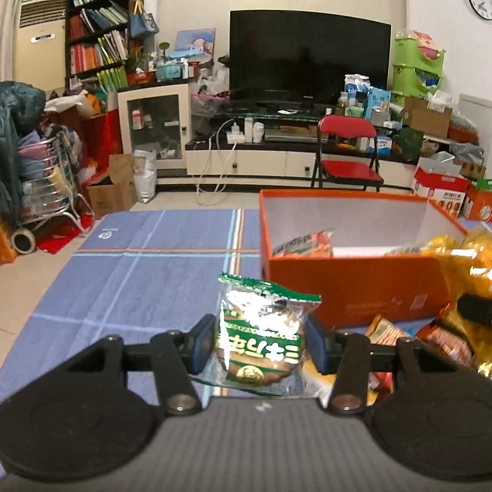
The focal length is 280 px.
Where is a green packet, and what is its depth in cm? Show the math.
Location: (262, 330)
Opposite edges: (246, 384), (272, 282)
Span in pixels = √((272 − 246)² + (384 − 282)²) = 105 px
Physical span ≈ 4.7 cm
Depth = focal length × physical span ÷ span in pixels = 280 × 4.7 ÷ 105 = 12.5 cm
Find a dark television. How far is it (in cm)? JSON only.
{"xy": [309, 56], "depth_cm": 142.5}
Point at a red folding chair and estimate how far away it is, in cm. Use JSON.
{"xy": [349, 169], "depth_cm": 128.3}
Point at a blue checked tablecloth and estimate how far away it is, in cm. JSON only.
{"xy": [136, 273], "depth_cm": 39.4}
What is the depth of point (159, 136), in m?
1.607
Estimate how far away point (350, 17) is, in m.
1.225
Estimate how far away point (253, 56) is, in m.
1.453
